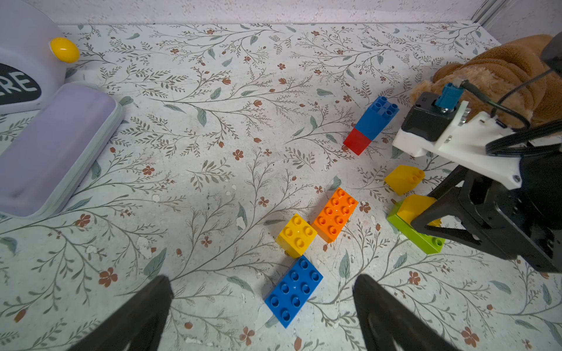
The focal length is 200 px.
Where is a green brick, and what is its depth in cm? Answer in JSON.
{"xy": [424, 245], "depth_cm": 24.5}
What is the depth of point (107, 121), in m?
0.269
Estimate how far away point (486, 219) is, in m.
0.165
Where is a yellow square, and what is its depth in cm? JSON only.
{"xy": [296, 235], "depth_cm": 21.4}
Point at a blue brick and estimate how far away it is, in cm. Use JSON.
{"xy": [293, 292], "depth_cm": 20.9}
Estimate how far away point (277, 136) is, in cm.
31.5
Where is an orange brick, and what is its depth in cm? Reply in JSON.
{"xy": [335, 214], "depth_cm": 24.8}
